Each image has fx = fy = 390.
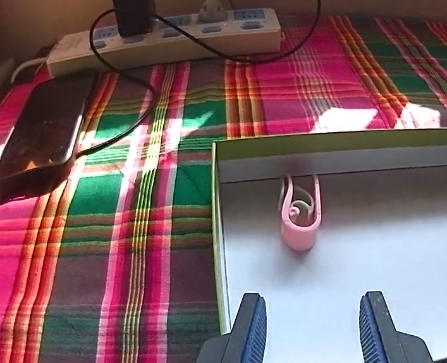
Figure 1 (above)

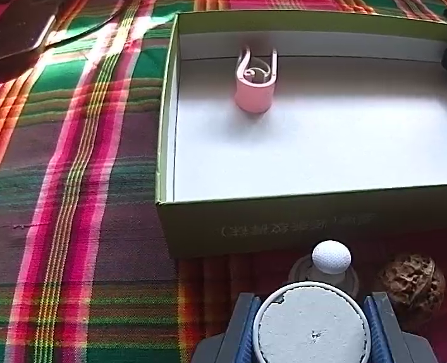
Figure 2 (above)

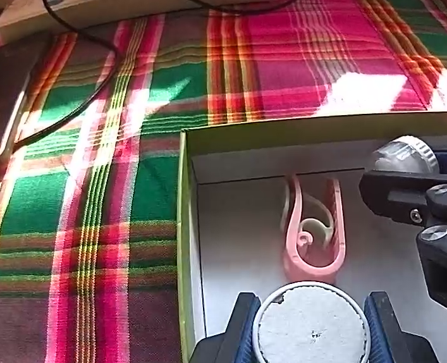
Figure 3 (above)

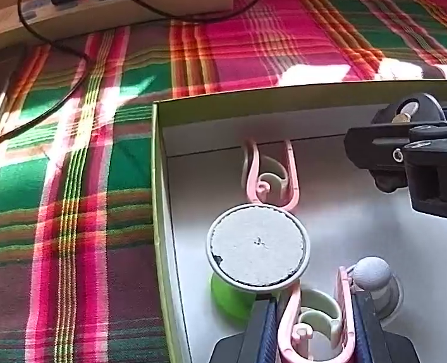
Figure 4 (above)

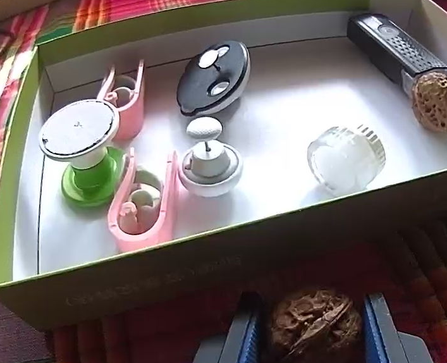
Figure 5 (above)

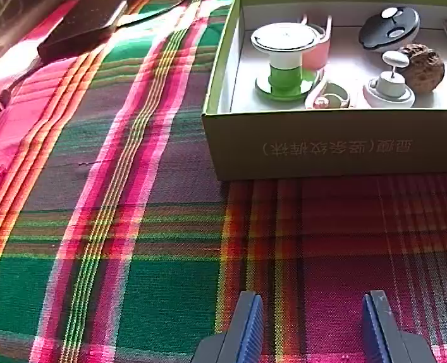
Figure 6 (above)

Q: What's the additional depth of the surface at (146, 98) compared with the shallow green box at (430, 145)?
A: 9.3 centimeters
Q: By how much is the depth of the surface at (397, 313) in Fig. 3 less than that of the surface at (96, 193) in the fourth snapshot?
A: 5.7 centimeters
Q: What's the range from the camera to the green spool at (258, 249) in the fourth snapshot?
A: 12.2 centimeters
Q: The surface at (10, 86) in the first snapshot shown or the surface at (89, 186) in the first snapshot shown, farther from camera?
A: The surface at (10, 86) in the first snapshot shown
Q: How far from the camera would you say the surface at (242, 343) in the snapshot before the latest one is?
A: 9.2 centimeters
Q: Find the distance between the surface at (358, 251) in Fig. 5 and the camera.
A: 13.7 centimeters
